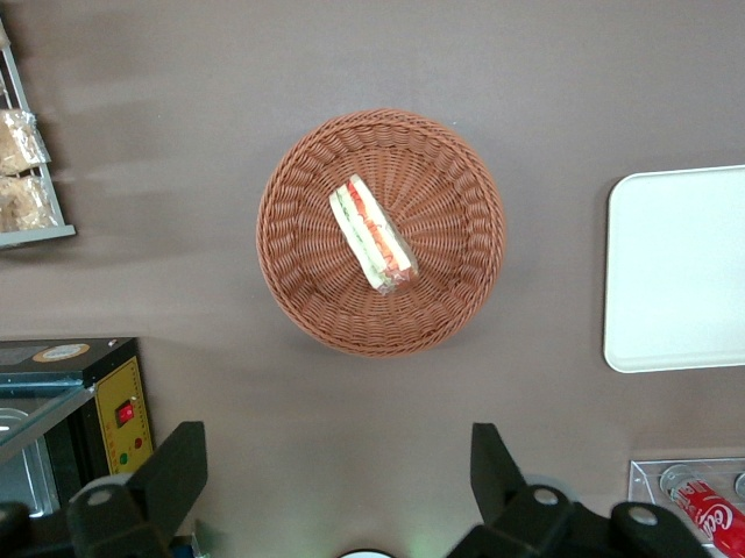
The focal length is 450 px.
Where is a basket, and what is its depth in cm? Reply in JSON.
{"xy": [459, 209], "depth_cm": 56.4}
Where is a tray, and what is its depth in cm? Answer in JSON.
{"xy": [681, 267], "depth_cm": 58.5}
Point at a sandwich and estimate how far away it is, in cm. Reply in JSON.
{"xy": [373, 233], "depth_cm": 49.0}
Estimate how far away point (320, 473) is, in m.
0.670
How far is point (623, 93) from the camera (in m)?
0.542
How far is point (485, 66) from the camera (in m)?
0.539
